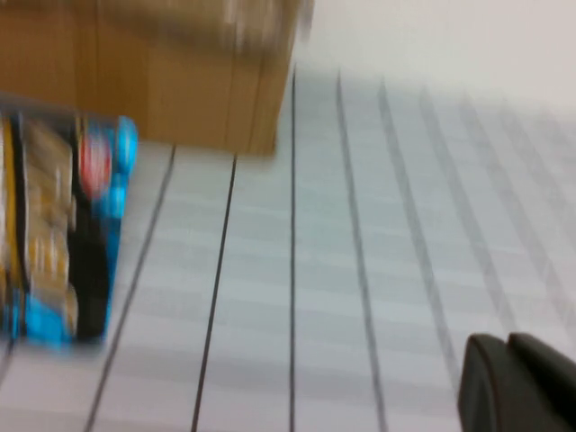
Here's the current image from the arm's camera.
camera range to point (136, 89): 39.1 centimeters
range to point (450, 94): 63.9 centimeters
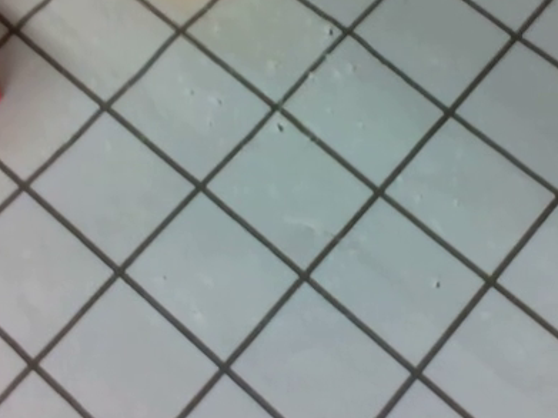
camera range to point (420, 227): 29.4 centimeters
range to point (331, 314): 28.7 centimeters
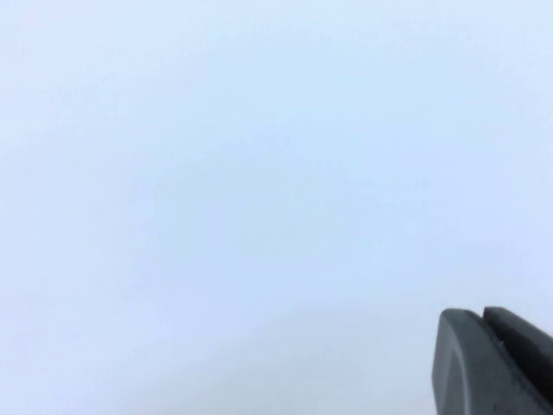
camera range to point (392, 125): 31.5 centimeters
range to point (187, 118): 31.2 centimeters
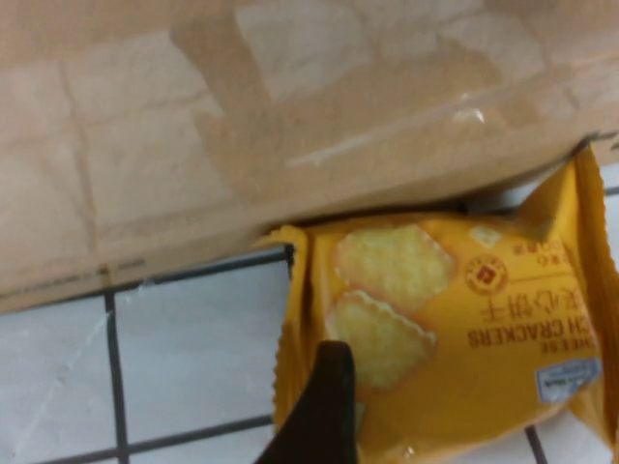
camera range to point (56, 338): 15.7 centimeters
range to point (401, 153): 11.5 centimeters
